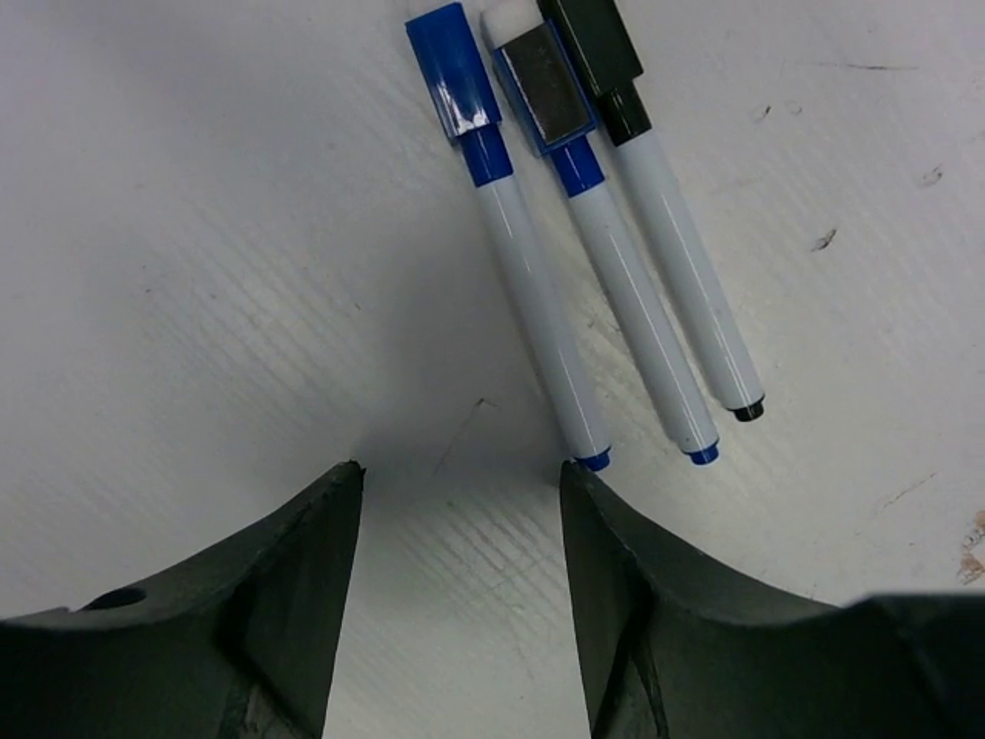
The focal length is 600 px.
Along the approach direction, how far is the tiny cap at x=442, y=42 past the fingertips? [centimeters] Roughly is fine. Number only. Answer: 5
How far left or right should I steer the arm to line up with the white pen at x=590, y=26? [centimeters] Roughly is fine. Number only. Count right as positive. Answer: 3
How far does the hand have to reach forward to get level with the white pen at x=590, y=26? [centimeters] Roughly is fine. Number only. Answer: 5
